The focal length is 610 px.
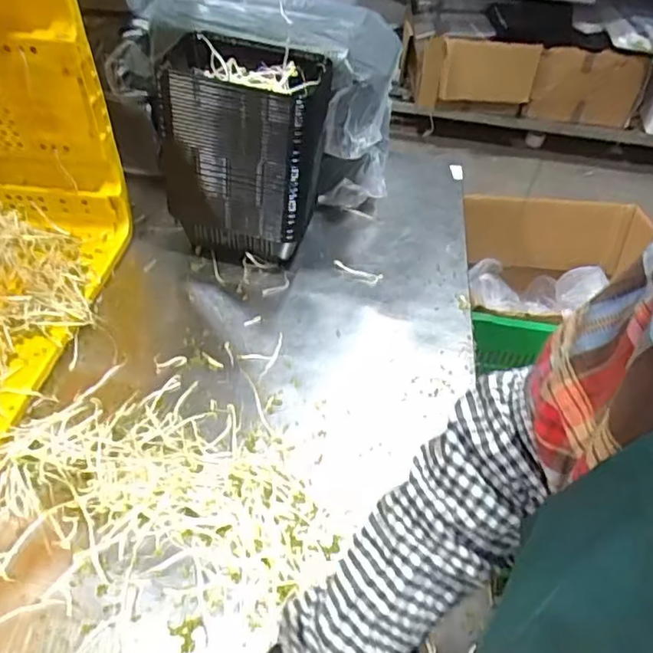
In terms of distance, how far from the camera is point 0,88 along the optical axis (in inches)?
28.67

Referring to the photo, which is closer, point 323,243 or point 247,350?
point 247,350

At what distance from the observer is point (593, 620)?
0.736 ft

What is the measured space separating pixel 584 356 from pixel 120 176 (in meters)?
0.692

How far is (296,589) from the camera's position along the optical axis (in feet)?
1.780

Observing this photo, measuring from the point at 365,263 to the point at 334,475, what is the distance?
0.357 meters

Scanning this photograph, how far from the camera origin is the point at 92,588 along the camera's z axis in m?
0.543

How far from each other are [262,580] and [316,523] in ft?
0.258

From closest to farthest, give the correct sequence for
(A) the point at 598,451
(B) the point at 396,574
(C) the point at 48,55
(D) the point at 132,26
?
(A) the point at 598,451, (B) the point at 396,574, (C) the point at 48,55, (D) the point at 132,26

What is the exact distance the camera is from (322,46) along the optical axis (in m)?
0.809

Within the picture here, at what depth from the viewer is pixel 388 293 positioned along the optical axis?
0.857 m

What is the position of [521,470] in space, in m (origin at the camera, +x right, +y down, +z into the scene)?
(0.113, 0.084, 0.356)

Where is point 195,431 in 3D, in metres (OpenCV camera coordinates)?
(-0.141, 0.113, 0.661)

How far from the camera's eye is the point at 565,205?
168.0 cm

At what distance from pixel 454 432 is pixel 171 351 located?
1.477 ft

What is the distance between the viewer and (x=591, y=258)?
177.2 centimetres

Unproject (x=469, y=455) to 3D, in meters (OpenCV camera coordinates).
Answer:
(0.088, 0.080, 0.379)

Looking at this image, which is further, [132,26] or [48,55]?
[132,26]

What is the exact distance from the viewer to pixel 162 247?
0.898 metres

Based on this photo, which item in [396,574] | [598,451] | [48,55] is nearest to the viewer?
[598,451]

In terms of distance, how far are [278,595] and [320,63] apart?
60.9 centimetres

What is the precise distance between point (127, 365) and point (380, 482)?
324 mm

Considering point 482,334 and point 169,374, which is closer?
point 169,374
